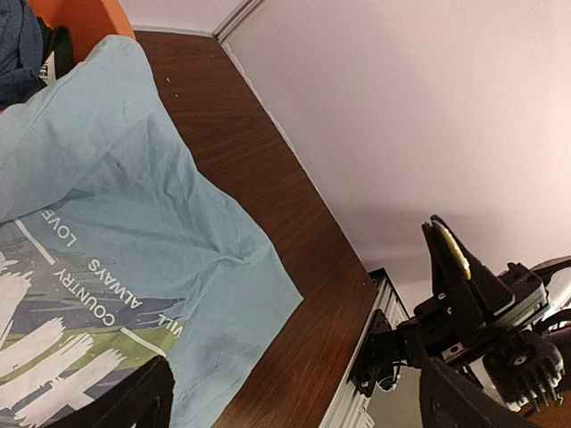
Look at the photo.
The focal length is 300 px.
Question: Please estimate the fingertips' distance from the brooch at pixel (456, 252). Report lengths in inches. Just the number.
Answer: 5.3

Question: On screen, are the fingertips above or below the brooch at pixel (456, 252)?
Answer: below

